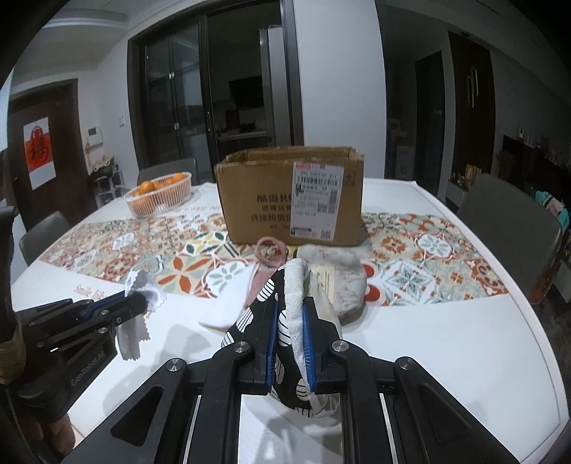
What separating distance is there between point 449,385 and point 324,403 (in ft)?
0.550

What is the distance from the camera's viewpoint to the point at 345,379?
60 mm

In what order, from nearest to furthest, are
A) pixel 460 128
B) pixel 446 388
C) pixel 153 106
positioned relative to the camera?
pixel 446 388 < pixel 153 106 < pixel 460 128

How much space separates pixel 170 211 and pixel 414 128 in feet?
12.139

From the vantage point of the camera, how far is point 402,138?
2943mm

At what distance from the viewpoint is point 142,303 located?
0.150 meters

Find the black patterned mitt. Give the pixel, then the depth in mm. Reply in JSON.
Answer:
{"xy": [289, 296], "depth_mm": 113}

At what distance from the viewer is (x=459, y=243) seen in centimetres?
35.4

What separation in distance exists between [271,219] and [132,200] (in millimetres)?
485

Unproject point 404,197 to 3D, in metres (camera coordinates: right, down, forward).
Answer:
(0.340, -0.143, 0.570)

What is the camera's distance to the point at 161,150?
1690 mm

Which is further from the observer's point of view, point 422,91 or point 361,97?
point 422,91

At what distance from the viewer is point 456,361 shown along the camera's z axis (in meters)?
0.167

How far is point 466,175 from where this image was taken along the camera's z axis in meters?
1.727

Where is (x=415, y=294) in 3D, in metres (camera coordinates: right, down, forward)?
(0.176, 0.067, 0.265)

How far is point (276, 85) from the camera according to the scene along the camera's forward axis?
4.451 ft

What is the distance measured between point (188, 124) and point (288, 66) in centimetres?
96.3

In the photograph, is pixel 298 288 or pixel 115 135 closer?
pixel 298 288
